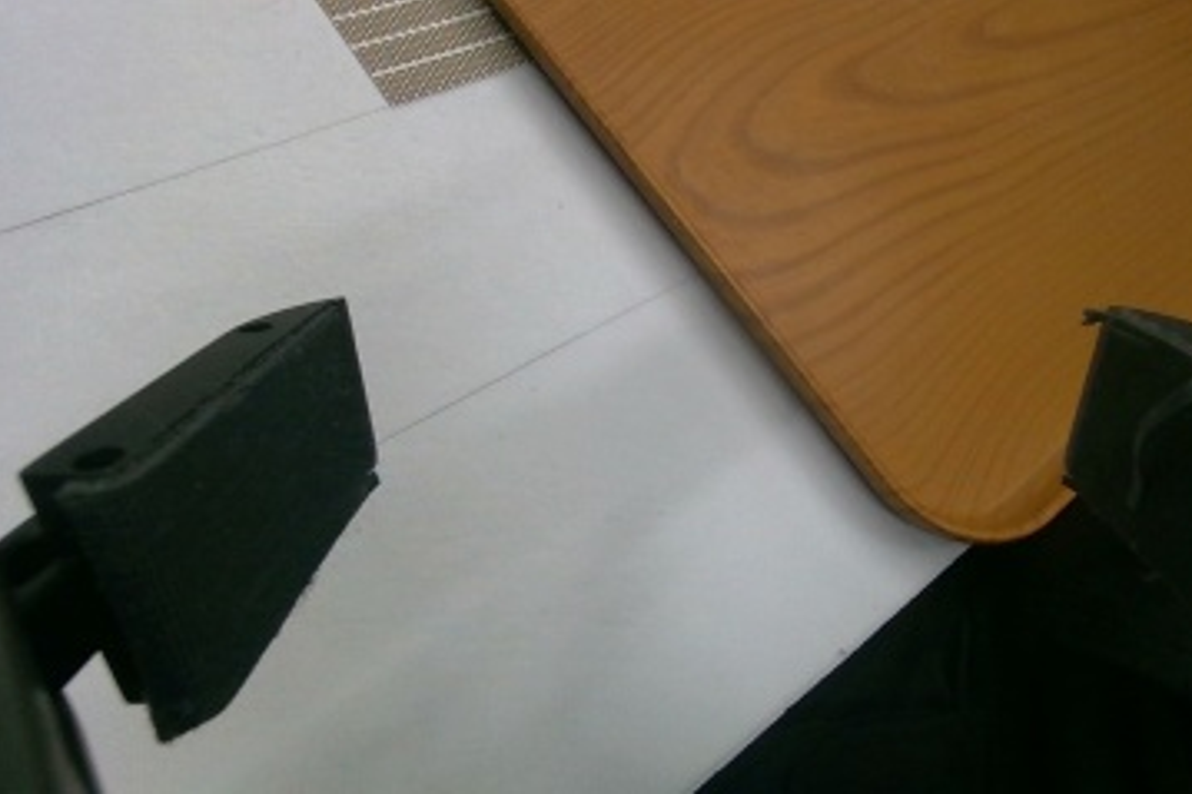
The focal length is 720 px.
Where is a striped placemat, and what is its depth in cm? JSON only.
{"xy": [429, 41], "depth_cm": 22.6}
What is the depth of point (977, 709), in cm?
17.9
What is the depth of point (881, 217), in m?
0.233
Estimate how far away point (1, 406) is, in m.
0.156
